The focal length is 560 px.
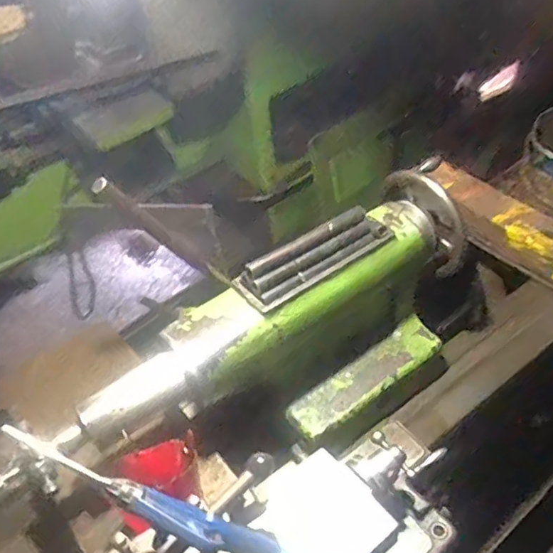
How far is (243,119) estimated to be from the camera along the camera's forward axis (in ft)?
5.842

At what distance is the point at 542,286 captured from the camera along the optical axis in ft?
3.826

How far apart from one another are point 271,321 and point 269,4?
1.190 metres

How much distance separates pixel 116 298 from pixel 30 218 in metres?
0.435

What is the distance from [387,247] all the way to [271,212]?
1.379 m

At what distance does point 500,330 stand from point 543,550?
106.4 centimetres

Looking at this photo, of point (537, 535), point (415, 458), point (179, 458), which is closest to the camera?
point (179, 458)

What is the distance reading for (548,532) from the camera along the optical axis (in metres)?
1.744

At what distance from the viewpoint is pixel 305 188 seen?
2.195 metres

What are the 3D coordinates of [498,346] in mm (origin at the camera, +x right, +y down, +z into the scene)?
(478, 151, 1170)

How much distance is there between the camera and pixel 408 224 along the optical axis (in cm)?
88.8

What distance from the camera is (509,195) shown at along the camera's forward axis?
133.5 centimetres

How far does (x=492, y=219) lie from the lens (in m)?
1.278

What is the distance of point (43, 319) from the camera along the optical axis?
2124mm

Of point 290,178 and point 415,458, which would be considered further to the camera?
point 290,178

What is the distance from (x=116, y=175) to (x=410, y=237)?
130.0 cm

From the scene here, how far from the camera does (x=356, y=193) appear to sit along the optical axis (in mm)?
2264

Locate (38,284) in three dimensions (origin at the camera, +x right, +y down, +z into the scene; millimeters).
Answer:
(-885, 34, 2103)

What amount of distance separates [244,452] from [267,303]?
44.2 cm

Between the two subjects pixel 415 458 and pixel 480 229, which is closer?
pixel 415 458

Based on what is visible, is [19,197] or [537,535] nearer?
[537,535]

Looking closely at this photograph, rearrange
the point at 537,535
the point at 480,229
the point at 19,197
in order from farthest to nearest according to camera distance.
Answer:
the point at 19,197 > the point at 537,535 > the point at 480,229

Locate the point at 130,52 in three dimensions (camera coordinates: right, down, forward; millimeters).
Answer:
(-441, -677, 1754)
